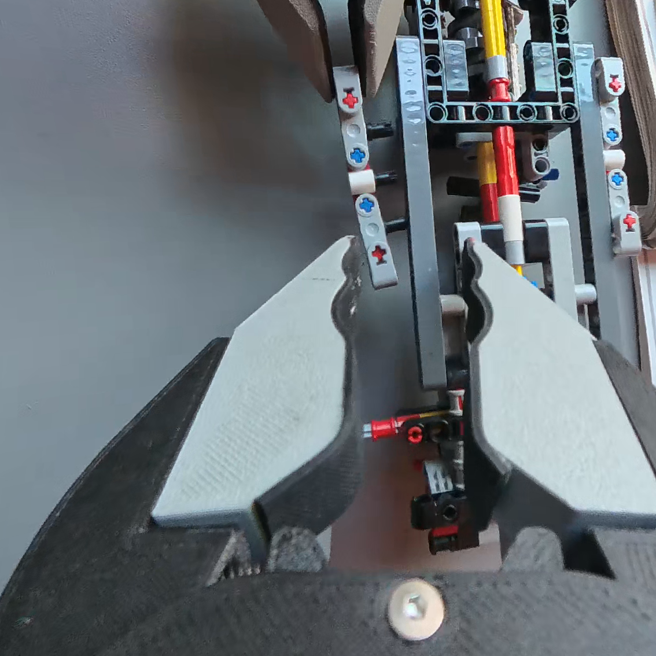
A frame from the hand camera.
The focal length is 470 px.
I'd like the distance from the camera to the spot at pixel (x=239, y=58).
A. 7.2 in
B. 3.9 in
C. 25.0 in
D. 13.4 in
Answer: A. 7.2 in
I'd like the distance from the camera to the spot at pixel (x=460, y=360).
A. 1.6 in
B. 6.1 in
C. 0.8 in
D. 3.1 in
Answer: B. 6.1 in
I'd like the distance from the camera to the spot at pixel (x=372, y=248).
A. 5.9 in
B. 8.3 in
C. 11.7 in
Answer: A. 5.9 in
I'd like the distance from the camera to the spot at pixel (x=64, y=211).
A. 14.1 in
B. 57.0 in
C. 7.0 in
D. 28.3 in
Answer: C. 7.0 in
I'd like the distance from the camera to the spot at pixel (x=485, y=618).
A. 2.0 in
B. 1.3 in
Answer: A. 2.0 in
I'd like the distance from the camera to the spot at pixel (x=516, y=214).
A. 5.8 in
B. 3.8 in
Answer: A. 5.8 in
